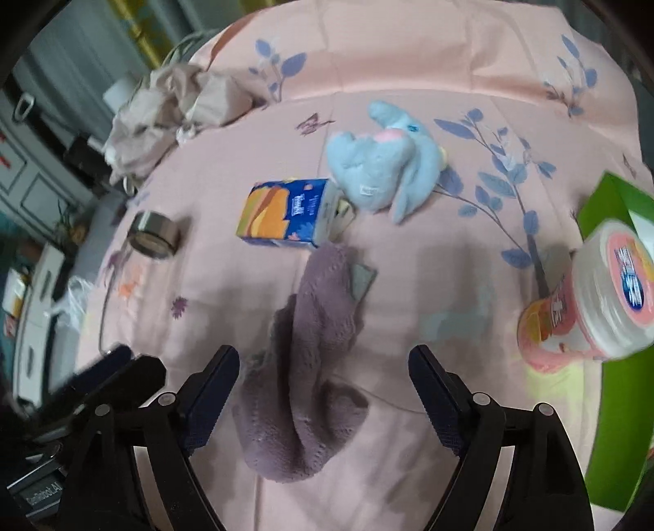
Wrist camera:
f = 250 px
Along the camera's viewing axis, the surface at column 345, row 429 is 14.5 centimeters out.
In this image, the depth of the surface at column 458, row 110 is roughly 26.0 centimeters.
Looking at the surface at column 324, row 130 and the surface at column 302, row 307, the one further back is the surface at column 324, row 130.
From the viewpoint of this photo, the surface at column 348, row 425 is 14.6 centimeters away.
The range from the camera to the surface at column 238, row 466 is 15.1 centimeters.
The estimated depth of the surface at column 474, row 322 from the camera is 15.6 centimeters.
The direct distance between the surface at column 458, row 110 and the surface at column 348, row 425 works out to 39.5 centimeters.
